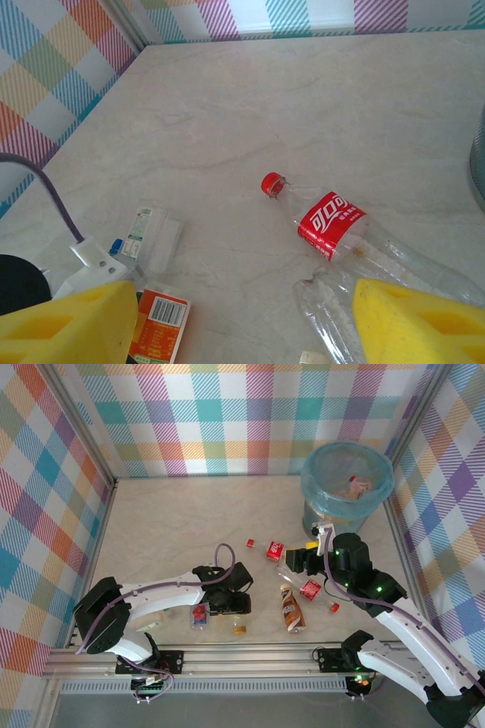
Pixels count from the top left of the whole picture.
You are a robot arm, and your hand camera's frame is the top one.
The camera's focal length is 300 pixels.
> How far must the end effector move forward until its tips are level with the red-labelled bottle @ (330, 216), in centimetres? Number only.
19.4
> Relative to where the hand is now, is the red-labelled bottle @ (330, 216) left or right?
right
